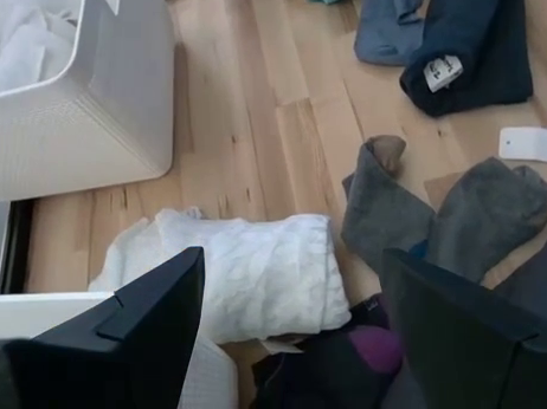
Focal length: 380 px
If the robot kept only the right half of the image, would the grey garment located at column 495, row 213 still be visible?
yes
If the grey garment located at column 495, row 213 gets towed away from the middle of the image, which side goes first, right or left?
right
